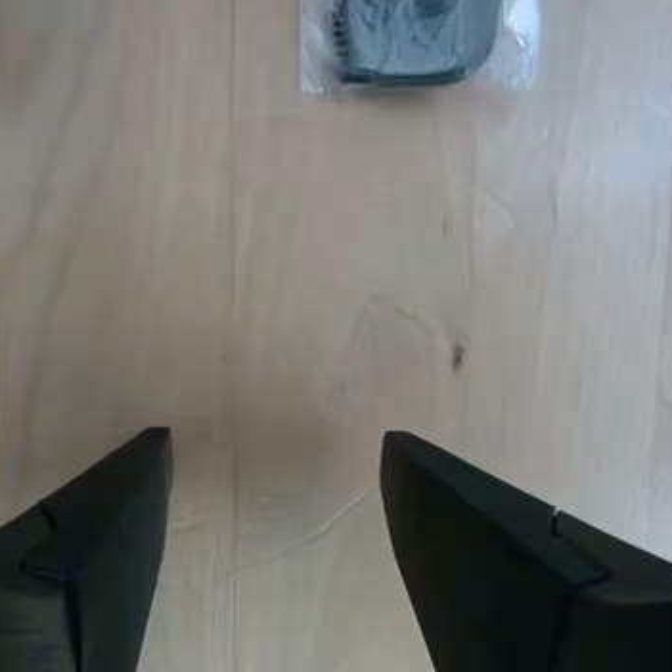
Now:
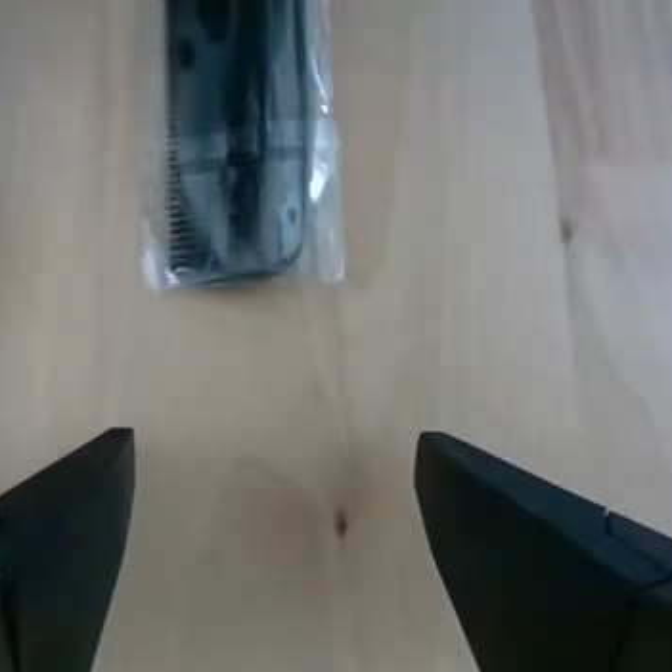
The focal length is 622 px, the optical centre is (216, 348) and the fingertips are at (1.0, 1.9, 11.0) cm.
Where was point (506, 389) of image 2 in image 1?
[609, 239]
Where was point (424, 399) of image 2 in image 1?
[539, 243]
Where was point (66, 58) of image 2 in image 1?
out of view
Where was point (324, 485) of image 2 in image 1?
[445, 322]
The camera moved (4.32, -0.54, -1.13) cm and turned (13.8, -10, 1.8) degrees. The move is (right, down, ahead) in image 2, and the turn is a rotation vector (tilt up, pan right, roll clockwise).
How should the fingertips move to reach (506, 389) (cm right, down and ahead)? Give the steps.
Same point in image 1: (609, 239)
Lens distortion: small
With the camera's turn undone = (609, 239) rotated by (-13.8, 10, -1.8) degrees = (771, 370)
Parallax in x = 771 - 506 = 265 px
Pixels from centre = 771 - 216 = 555 px
Depth = (focal length * move right - pixels from centre * move ahead) / parallax = (622 * 4.32 - 555 * (-1.13)) / 265 = (2687.04 - (-627.15)) / 265 = 3314.19 / 265 = 12.5 cm
Right of the camera = (x - centre x) * depth / focal length = (506 - 216) * 12.5 / 622 = 5.8 cm
Down from the camera = (y - centre y) * depth / focal length = (389 - 348) * 12.5 / 622 = 0.8 cm
Offset = (right, down, depth) - fingertips = (5.8, 0.8, 12.5) - (1.0, 1.9, 11.0) = (4.8, -1.1, 1.5) cm
Between the fingers? no
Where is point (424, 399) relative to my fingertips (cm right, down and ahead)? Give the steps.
Same point in image 1: (539, 243)
Lens distortion: small
With the camera's turn undone = (539, 243) rotated by (-13.8, 10, -1.8) degrees = (685, 378)
Parallax in x = 685 - 424 = 261 px
Pixels from centre = 685 - 216 = 469 px
Depth = (focal length * move right - pixels from centre * move ahead) / parallax = (622 * 4.32 - 469 * (-1.13)) / 261 = (2687.04 - (-529.97)) / 261 = 3217.01 / 261 = 12.3 cm
Right of the camera = (x - centre x) * depth / focal length = (424 - 216) * 12.3 / 622 = 4.1 cm
Down from the camera = (y - centre y) * depth / focal length = (399 - 348) * 12.3 / 622 = 1.0 cm
Offset = (right, down, depth) - fingertips = (4.1, 1.0, 12.3) - (1.0, 1.9, 11.0) = (3.1, -0.9, 1.3) cm
Between the fingers? no
